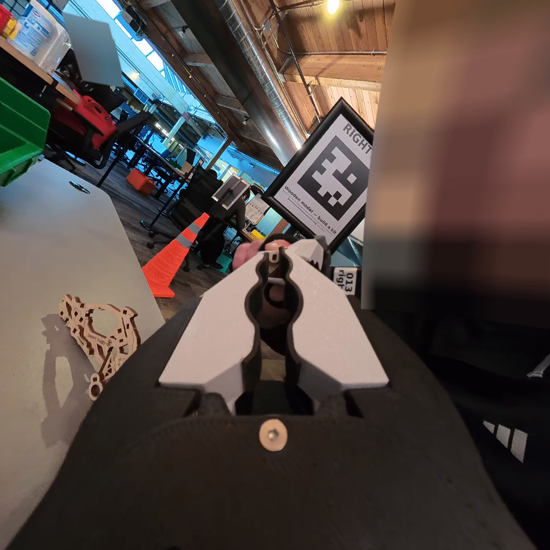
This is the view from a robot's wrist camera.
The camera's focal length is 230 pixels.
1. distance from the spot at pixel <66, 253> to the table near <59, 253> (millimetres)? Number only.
9
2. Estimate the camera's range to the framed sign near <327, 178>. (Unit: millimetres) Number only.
603
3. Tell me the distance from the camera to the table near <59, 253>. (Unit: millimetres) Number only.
261
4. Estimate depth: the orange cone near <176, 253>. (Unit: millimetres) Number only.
1684
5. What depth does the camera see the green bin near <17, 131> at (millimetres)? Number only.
315
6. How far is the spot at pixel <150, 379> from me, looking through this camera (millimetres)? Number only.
64
